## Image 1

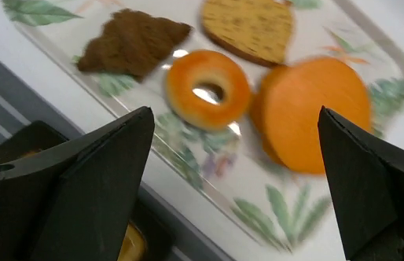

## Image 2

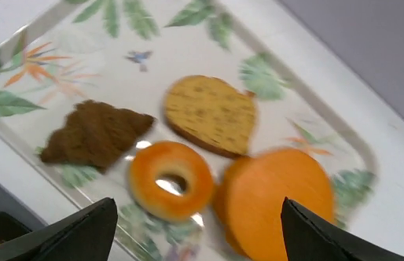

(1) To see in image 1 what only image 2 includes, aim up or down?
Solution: Up.
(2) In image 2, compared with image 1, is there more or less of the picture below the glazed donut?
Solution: Less.
